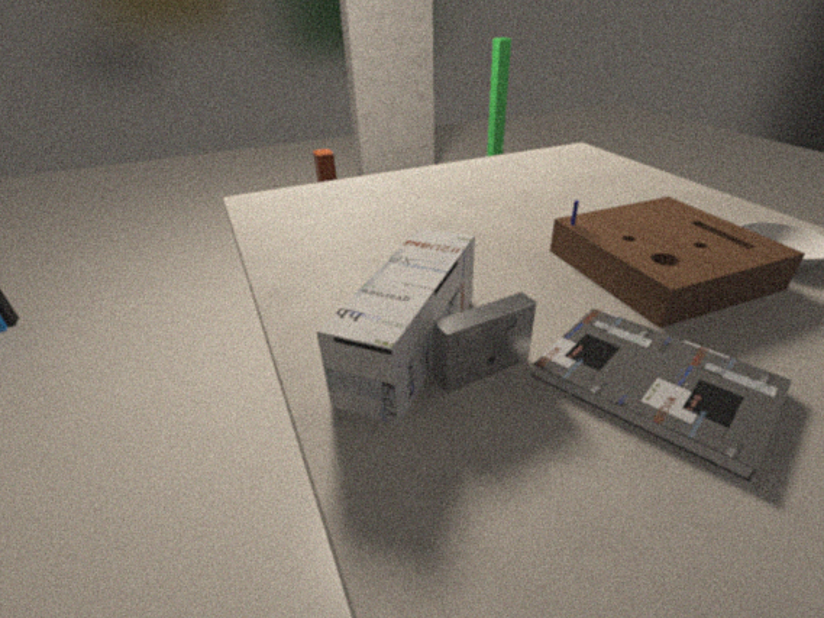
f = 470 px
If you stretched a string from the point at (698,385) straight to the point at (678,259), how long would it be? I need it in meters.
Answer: 0.17
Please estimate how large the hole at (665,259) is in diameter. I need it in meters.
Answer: 0.03
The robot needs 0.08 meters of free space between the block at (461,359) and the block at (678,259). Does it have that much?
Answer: Yes.
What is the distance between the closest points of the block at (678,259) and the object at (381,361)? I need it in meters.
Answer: 0.14
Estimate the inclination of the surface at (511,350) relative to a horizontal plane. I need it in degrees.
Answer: 90
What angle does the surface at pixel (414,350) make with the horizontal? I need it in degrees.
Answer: 90
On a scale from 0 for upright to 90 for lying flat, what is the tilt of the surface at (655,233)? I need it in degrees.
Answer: 90
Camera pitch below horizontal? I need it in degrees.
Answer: 33
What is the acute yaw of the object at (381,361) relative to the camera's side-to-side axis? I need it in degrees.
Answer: 67
